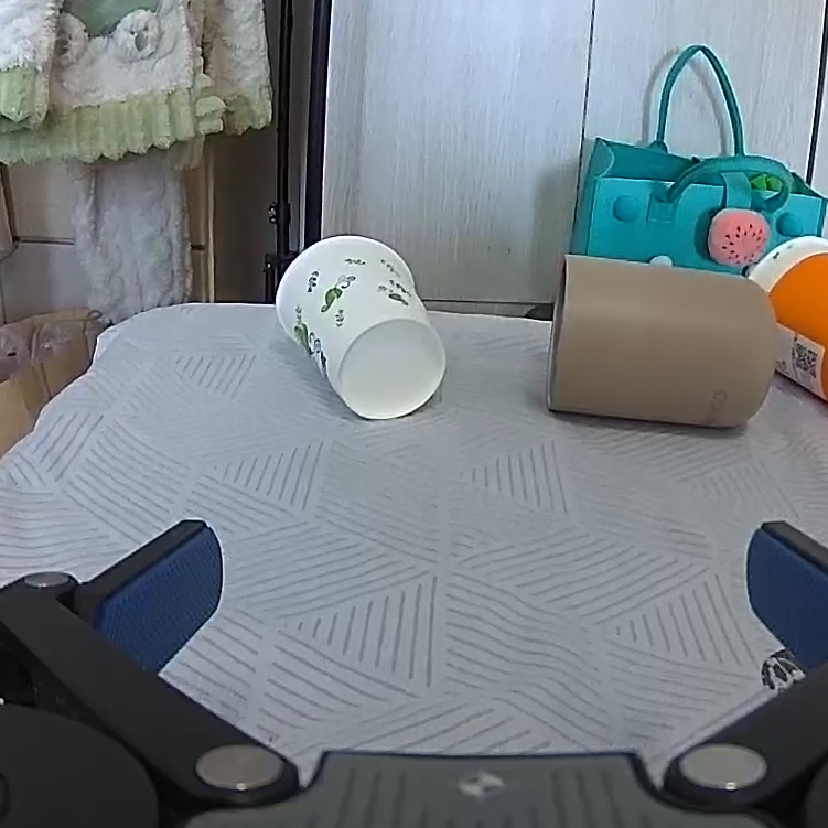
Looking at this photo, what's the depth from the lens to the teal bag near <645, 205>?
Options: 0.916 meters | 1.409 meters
0.916 meters
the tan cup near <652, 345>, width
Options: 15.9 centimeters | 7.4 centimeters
7.4 centimeters
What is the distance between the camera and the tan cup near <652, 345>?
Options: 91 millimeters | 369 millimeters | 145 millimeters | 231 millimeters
369 millimeters
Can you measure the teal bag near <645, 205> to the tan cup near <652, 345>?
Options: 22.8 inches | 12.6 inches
22.8 inches
